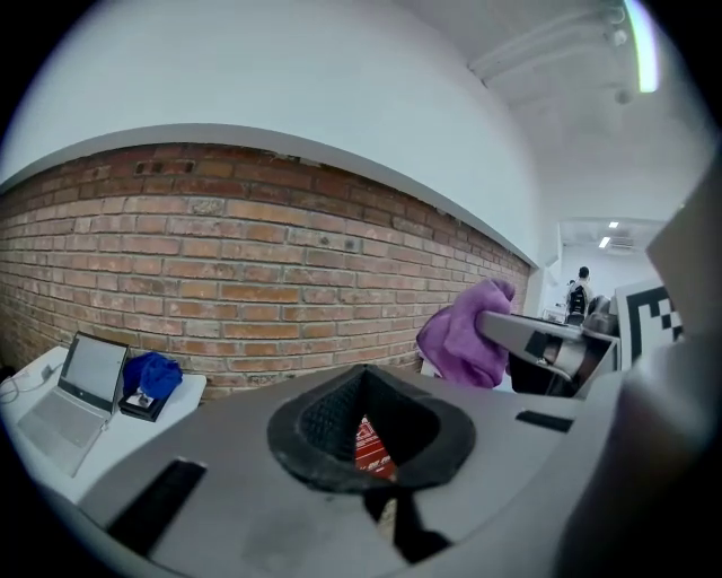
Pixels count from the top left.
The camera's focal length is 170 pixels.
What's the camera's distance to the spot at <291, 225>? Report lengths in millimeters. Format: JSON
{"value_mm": 461}
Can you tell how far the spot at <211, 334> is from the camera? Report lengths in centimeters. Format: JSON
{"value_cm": 39.0}
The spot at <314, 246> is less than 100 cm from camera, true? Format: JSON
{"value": true}
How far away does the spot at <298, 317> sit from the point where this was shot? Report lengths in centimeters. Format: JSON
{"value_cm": 50.8}
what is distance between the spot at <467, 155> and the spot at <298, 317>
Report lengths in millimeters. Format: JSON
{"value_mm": 965}
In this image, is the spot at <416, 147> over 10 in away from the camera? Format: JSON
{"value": true}
